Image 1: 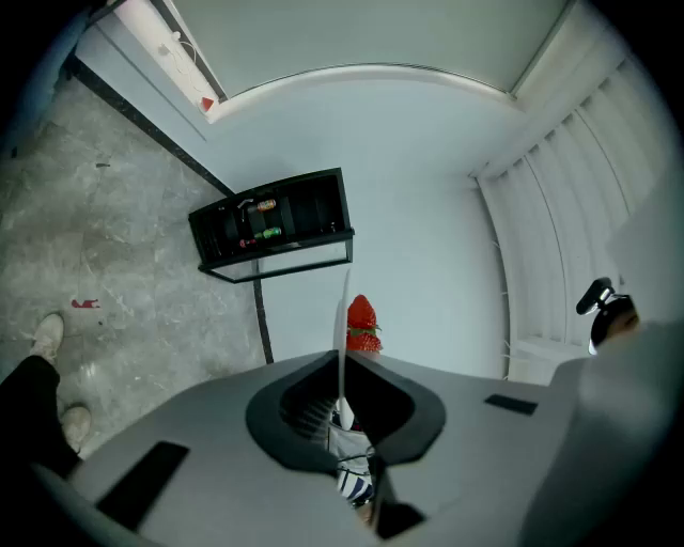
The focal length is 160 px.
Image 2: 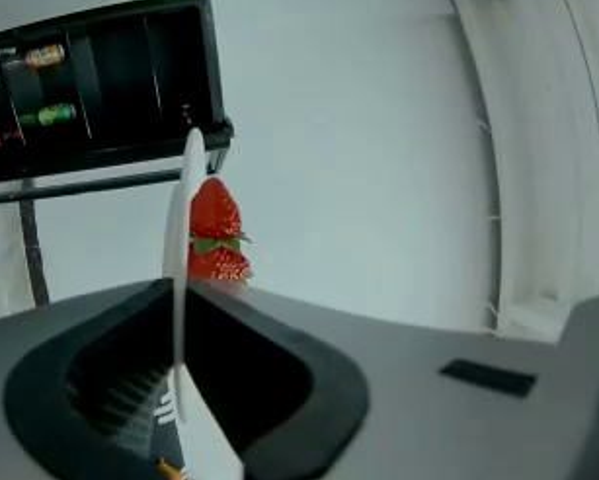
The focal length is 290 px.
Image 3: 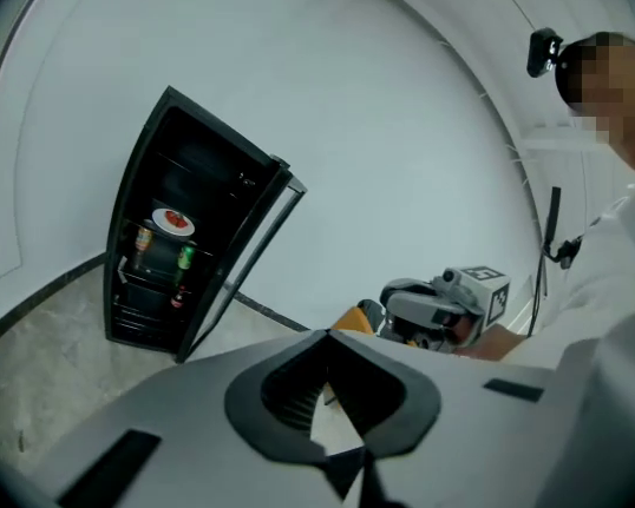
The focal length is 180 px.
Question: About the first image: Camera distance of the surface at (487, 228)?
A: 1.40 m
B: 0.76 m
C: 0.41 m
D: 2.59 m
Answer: A: 1.40 m

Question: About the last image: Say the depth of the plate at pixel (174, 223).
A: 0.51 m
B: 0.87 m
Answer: A: 0.51 m

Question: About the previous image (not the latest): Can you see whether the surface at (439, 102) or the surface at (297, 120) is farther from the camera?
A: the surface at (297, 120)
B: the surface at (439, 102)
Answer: B: the surface at (439, 102)

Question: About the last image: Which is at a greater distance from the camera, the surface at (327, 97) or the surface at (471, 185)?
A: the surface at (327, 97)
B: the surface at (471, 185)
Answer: B: the surface at (471, 185)

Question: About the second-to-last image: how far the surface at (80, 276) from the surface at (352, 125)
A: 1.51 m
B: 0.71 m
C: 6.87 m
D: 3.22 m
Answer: A: 1.51 m

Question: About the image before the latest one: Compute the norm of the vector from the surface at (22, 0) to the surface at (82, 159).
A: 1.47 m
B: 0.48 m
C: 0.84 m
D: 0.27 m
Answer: C: 0.84 m

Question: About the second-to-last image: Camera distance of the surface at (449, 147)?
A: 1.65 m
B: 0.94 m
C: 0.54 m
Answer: A: 1.65 m

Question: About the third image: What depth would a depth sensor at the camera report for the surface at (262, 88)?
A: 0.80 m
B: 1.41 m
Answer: A: 0.80 m

